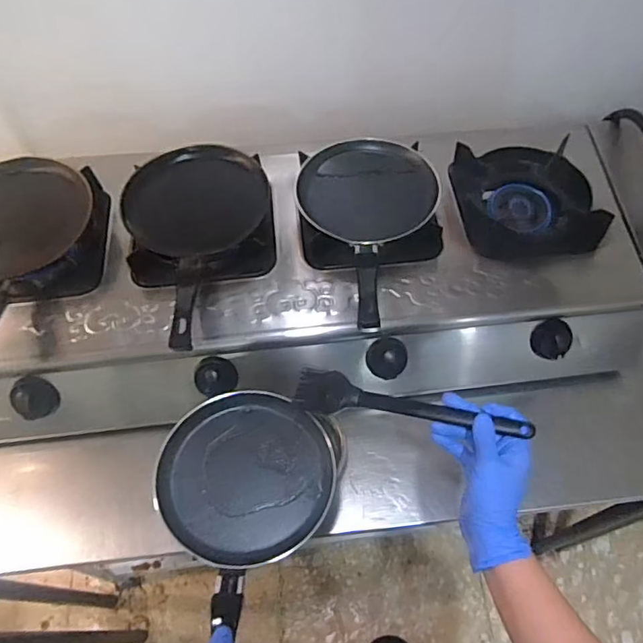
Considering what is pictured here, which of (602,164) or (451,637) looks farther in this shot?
(451,637)

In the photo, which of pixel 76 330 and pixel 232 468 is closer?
pixel 232 468

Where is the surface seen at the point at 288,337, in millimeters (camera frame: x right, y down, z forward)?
(-39, 22, 684)

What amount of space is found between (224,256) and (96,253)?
0.160 m

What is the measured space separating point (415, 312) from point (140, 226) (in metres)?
0.352

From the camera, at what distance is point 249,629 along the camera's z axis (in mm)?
1237

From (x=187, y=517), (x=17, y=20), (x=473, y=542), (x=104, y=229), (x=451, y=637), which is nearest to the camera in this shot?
(x=473, y=542)

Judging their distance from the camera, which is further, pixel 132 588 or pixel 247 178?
pixel 132 588

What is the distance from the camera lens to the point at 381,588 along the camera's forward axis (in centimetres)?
128.0

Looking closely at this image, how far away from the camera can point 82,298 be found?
2.269 ft

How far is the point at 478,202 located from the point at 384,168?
0.139 m

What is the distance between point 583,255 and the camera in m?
0.711

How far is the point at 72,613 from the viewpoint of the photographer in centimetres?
128.4

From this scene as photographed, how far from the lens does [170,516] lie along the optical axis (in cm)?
54.5

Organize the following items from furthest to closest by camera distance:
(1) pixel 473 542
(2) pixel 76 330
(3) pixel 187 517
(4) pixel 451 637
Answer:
(4) pixel 451 637
(2) pixel 76 330
(3) pixel 187 517
(1) pixel 473 542

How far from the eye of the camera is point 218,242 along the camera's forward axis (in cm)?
72.0

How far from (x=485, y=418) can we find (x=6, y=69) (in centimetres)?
92.7

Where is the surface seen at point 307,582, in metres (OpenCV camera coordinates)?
(-0.036, 0.652, 1.299)

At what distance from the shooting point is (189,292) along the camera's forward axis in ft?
2.022

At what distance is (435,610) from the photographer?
1.255 metres

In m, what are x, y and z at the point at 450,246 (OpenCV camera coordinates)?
(0.173, -0.098, 0.720)

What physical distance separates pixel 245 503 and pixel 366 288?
10.36 inches

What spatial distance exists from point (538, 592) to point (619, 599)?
3.655ft
